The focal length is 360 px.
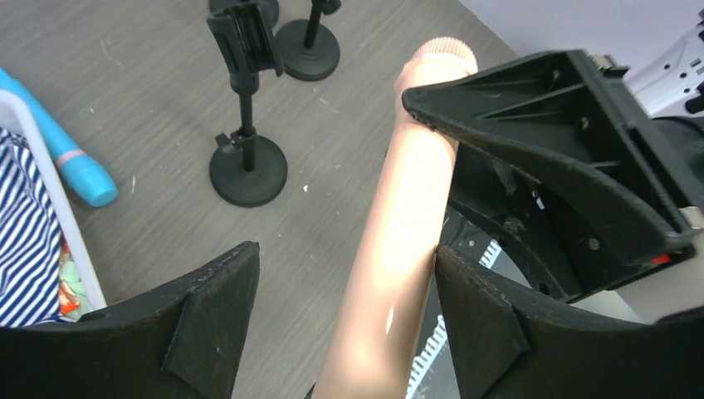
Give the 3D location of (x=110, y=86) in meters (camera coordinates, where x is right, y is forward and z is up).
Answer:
(-0.350, 0.516, 0.167)

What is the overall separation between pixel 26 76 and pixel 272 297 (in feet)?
1.498

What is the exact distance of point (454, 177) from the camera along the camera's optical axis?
7.78 inches

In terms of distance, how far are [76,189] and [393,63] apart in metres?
0.522

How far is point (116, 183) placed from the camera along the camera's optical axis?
0.490 meters

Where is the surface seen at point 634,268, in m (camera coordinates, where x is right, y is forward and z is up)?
(0.117, 0.146, -0.028)

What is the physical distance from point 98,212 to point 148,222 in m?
0.063

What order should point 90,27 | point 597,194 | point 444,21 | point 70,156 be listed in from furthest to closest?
point 444,21 → point 90,27 → point 70,156 → point 597,194

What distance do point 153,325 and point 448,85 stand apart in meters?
0.153

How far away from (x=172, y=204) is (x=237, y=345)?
44.3 cm

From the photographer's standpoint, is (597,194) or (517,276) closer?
(597,194)

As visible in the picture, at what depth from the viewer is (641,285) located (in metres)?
0.147

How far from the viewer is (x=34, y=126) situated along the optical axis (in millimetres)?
388

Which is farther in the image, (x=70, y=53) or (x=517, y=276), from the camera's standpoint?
(x=517, y=276)

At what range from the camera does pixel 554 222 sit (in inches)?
7.39

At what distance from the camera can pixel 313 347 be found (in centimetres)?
50.8

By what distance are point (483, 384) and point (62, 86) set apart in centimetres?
63.7

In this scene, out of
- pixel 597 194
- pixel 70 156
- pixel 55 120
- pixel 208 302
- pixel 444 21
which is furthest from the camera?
pixel 444 21

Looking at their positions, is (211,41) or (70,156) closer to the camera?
(70,156)

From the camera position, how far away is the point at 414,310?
0.132 m

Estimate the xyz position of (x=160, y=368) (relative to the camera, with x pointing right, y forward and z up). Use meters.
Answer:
(-0.037, 0.069, -0.033)

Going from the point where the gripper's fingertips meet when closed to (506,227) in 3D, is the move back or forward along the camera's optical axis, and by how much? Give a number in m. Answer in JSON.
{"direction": "forward", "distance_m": 0.034}

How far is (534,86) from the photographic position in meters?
0.171

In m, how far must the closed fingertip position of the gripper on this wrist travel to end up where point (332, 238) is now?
0.403

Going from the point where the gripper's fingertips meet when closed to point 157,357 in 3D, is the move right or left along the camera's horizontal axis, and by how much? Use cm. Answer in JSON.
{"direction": "left", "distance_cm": 3.5}

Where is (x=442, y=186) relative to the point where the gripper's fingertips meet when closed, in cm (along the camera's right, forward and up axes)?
(4.2, 0.7, 2.4)

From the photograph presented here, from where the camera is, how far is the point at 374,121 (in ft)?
2.009
